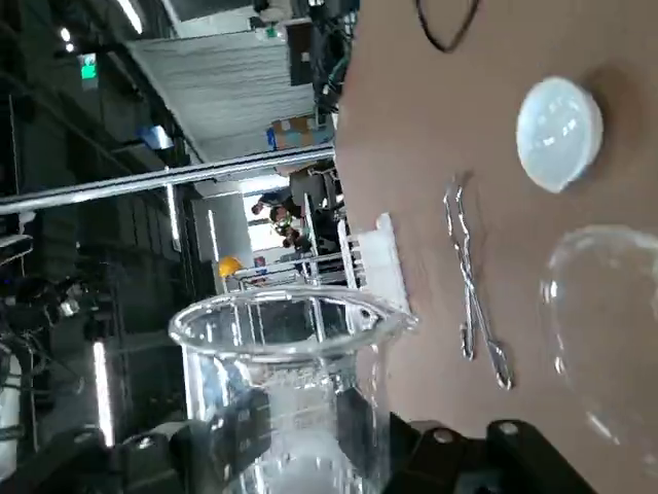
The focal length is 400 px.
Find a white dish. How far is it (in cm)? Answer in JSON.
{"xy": [560, 122], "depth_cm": 24.7}
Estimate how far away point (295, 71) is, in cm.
121.9
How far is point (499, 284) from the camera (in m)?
0.40
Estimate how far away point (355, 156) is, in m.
1.01
